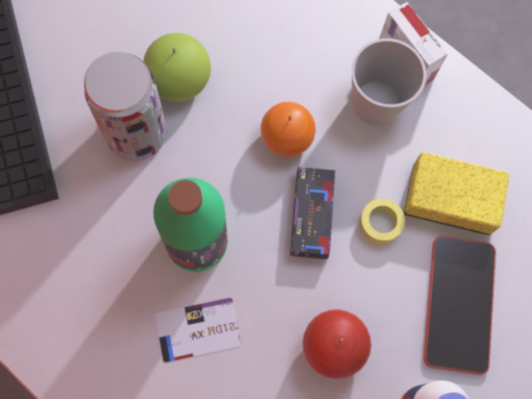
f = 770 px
Report the depth difference of point (51, 332) with respect to the bottle at (192, 224). Answer in inches. Answer: Around 4.5 inches, I think.
Is point (426, 19) nearer to the camera than the jar at (125, 105), or the other way round? Answer: The jar at (125, 105) is the nearer one.
What is the distance between the camera and the sponge at (456, 194)? Answer in inches. Answer: 33.3 inches, roughly.
